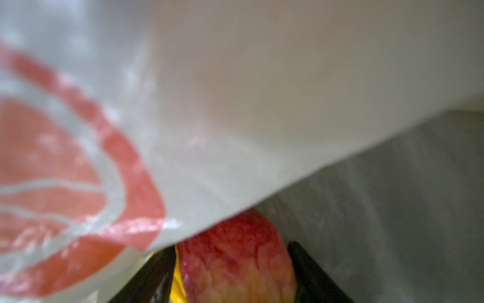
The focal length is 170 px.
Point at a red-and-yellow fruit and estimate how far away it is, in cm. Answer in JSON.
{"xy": [236, 264], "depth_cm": 7.0}
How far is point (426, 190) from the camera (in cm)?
7.2
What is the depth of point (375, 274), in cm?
8.0
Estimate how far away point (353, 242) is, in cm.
8.4
